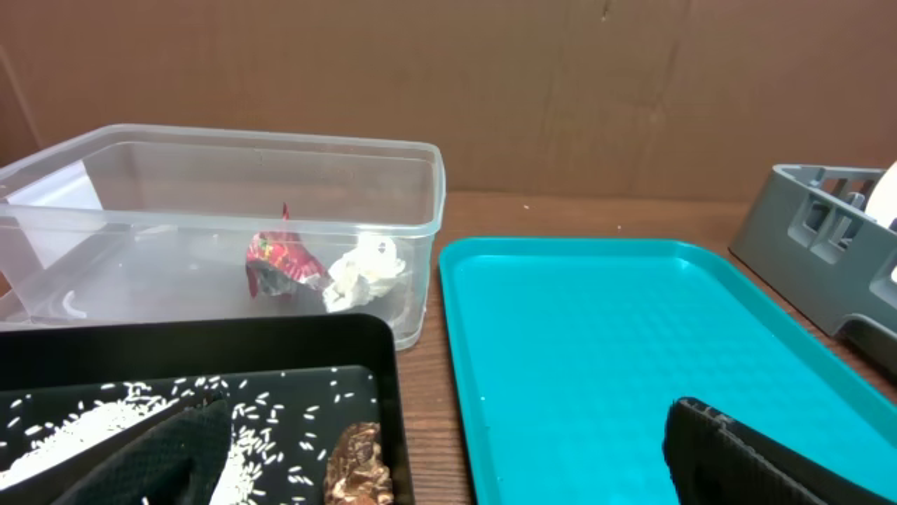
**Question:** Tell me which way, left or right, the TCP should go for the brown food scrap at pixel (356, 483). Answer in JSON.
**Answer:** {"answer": "left"}

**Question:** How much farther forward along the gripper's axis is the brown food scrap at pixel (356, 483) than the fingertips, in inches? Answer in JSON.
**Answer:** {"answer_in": 3.3}

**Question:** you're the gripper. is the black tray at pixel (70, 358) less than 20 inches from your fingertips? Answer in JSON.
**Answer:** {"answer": true}

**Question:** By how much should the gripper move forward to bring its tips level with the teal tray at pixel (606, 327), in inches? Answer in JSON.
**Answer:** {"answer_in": 9.8}

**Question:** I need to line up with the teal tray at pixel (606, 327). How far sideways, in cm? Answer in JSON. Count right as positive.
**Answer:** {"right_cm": 13.2}

